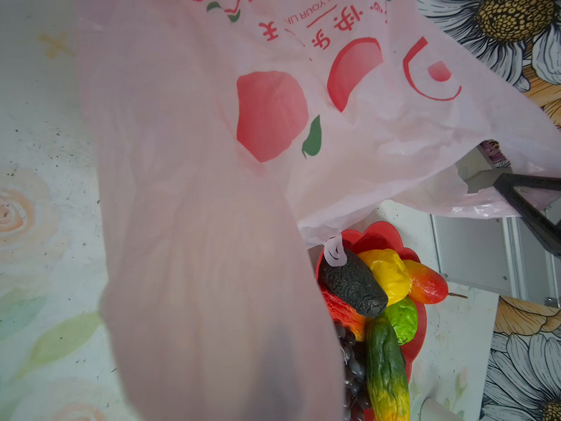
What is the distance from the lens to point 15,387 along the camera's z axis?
0.189 meters

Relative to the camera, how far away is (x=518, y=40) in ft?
1.232

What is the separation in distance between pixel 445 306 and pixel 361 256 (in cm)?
33.1

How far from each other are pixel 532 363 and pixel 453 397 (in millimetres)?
268

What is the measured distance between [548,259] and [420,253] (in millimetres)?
167

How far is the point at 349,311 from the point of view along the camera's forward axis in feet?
0.975

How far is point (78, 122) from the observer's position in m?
0.202

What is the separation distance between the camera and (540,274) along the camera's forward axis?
35.3cm

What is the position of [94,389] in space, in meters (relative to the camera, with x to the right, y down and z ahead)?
(-0.161, 0.145, 0.213)

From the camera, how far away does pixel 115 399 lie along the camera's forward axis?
0.221m

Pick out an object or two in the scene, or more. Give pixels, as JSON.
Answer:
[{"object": "bag", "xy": [212, 255]}]

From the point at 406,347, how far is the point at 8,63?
0.538m

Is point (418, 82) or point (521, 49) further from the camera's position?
point (521, 49)

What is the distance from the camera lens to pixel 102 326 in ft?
0.703

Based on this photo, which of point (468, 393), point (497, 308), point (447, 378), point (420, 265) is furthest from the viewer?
point (497, 308)

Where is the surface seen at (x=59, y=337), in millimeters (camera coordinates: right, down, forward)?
(-182, 97, 200)

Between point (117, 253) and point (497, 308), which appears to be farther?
point (497, 308)

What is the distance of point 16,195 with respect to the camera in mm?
186
